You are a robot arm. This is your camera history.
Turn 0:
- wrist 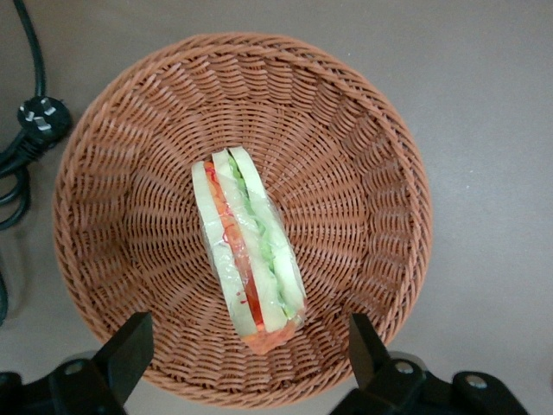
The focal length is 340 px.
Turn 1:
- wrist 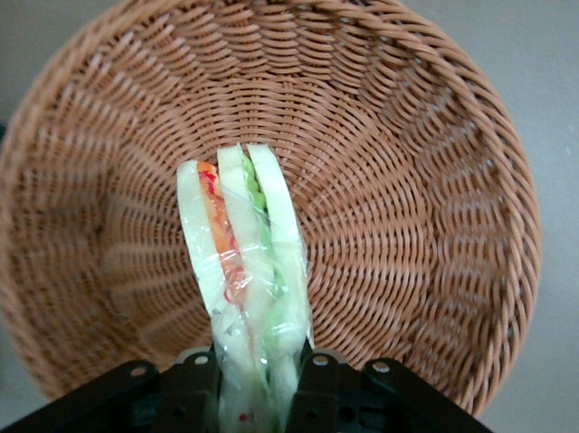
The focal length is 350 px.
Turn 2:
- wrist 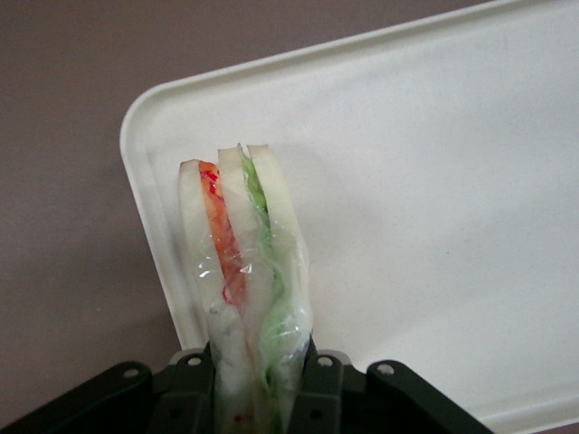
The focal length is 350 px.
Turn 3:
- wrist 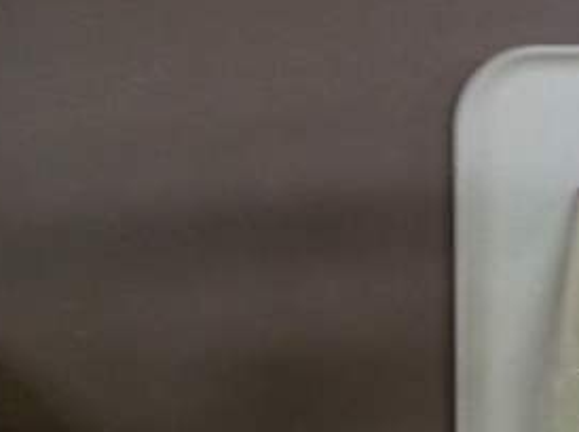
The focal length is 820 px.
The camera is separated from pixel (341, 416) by 37.8 centimetres.
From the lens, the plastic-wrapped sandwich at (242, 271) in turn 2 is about 13.2 centimetres away.
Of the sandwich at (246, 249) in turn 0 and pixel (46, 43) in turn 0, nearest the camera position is the sandwich at (246, 249) in turn 0.
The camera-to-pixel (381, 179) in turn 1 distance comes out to 21.4 centimetres.
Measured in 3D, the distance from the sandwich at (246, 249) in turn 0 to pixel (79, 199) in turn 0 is 15.1 centimetres.
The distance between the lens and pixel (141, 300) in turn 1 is 23.4 centimetres.
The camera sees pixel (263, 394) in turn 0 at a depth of 27.2 centimetres.
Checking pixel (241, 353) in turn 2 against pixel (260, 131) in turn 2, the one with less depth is pixel (241, 353) in turn 2.
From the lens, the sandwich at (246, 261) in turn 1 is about 13.5 centimetres away.
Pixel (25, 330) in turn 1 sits 19.6 centimetres from the camera.
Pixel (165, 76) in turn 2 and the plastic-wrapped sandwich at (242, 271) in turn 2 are 13.8 centimetres apart.
